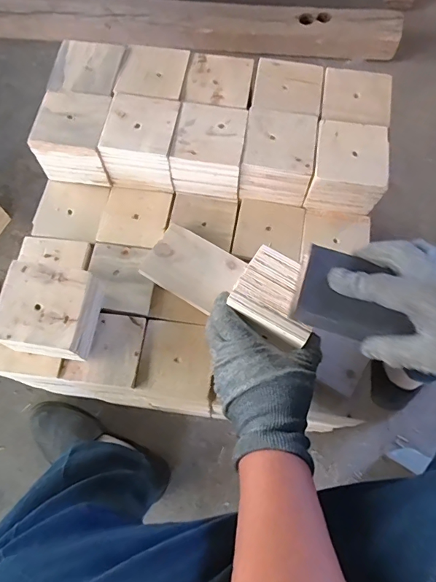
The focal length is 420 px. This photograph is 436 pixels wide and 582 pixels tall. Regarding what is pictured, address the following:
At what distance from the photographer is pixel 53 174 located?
0.593 m

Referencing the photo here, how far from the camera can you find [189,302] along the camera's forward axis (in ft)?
1.749

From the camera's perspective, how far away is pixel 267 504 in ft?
1.065

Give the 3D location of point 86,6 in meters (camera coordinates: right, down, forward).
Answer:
(-0.328, -0.708, 1.036)

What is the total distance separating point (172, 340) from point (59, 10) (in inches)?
38.63

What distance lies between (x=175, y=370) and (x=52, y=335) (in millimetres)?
153

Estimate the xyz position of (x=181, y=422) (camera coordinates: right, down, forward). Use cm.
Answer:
(-6.8, 24.6, 77.8)

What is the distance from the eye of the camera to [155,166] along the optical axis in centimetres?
54.5

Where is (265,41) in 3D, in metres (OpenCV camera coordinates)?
(0.120, -0.627, 1.043)

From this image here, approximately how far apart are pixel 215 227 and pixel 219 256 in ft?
0.186

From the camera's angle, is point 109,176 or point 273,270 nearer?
point 273,270

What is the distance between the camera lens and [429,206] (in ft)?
3.104

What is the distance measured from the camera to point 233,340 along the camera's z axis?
0.421m

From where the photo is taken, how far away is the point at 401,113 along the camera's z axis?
1.019 m

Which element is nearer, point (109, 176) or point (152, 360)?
point (152, 360)

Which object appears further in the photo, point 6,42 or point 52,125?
point 6,42

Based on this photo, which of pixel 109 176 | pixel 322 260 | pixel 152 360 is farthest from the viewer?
pixel 109 176

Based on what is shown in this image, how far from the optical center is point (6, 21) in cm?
107.7

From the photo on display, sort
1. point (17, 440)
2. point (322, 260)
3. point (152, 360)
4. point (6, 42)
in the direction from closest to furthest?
1. point (322, 260)
2. point (152, 360)
3. point (17, 440)
4. point (6, 42)

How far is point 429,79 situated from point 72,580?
1246mm

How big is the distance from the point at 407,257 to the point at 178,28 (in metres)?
0.940

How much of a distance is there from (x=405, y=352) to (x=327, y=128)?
0.321 meters

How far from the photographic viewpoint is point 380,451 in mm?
766
